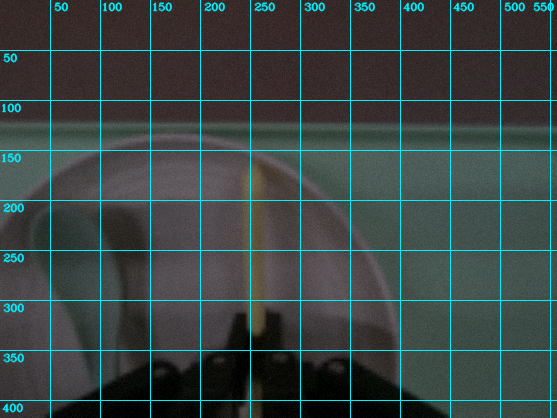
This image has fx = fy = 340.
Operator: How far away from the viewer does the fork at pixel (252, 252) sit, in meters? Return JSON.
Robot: {"answer_m": 0.144}
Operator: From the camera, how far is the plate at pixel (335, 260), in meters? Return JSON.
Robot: {"answer_m": 0.159}
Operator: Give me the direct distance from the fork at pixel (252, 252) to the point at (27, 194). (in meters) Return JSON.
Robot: {"answer_m": 0.115}
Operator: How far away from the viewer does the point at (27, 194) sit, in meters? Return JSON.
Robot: {"answer_m": 0.161}
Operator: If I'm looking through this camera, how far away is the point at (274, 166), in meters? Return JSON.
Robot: {"answer_m": 0.149}
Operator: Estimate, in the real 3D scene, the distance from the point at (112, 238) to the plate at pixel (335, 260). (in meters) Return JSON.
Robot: {"answer_m": 0.113}
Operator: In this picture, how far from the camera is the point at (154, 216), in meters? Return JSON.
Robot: {"answer_m": 0.171}
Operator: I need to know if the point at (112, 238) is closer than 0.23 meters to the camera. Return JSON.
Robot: {"answer": true}
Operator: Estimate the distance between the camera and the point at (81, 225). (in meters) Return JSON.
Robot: {"answer_m": 0.156}
